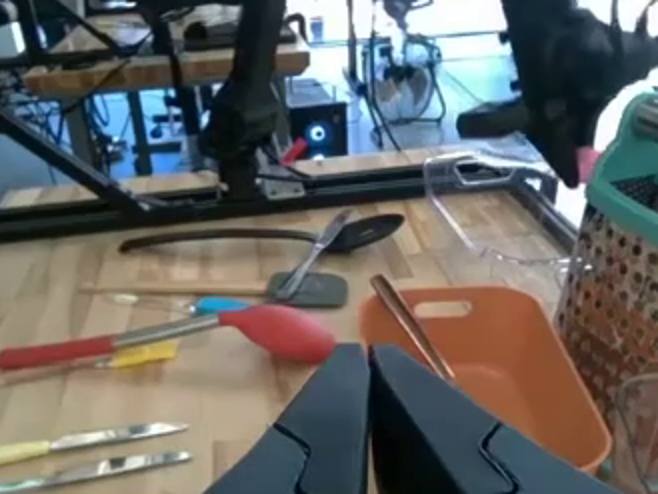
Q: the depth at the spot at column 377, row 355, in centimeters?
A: 10.2 cm
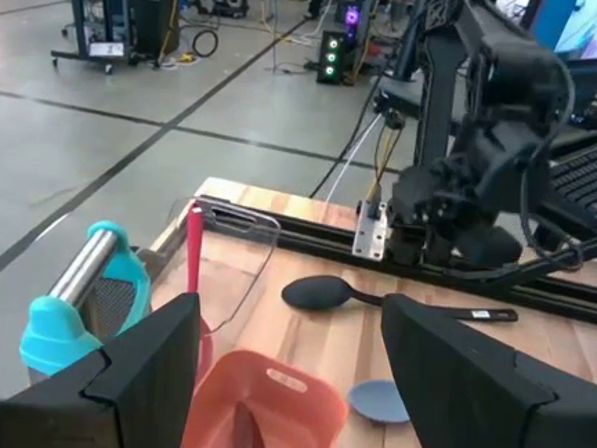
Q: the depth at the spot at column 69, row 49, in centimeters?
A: 411.9 cm
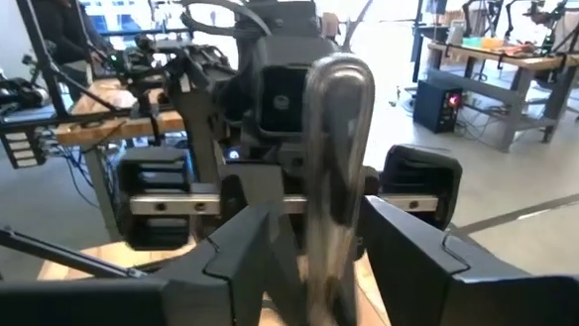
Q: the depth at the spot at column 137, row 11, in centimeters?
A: 319.9 cm
